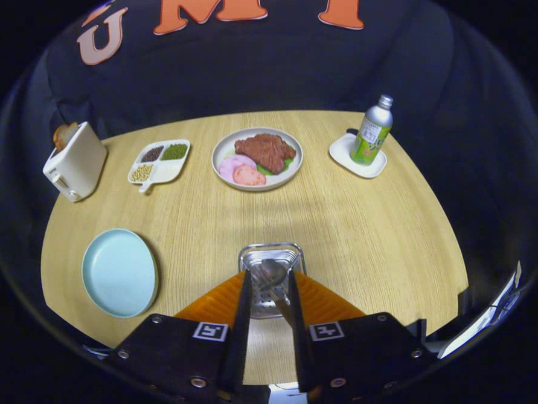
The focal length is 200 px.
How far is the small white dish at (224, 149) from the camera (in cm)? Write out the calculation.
Physical span ≈ 20.7 cm
Edges: (211, 159), (302, 159)
Span in the image = 302 - 211 = 91 px
Distance from the camera = focal length × physical span / span in the image = 200 × 20.7 / 91 = 45.5 cm
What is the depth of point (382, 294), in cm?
25.4
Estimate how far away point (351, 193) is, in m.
0.385
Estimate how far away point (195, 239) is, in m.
0.335
